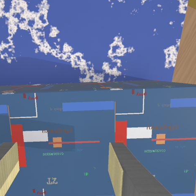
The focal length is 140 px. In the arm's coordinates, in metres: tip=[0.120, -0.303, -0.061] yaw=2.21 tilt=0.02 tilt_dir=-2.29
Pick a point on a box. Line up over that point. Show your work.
Box: pixel (77, 132)
Spot straight below the gripper: (65, 144)
Error right in the image: about 0.009 m
Error up in the image: about 0.009 m
Image right, in the arm's axes = (cos(yaw), sin(yaw)) = (cos(2.21), sin(2.21)) = (-0.597, 0.803)
Image up, in the arm's axes = (-sin(yaw), cos(yaw)) = (-0.803, -0.597)
Move = error right * image right + error up * image up = 0.009 * (-0.597, 0.803) + 0.009 * (-0.803, -0.597) = (-0.013, 0.002) m
Goal = tip + move = (0.120, -0.303) + (-0.013, 0.002) = (0.107, -0.301) m
Length of the move = sqrt((-0.013)^2 + 0.002^2) = 0.013 m
Already lined up (within 0.02 m)? 0.013 < 0.02, so yes
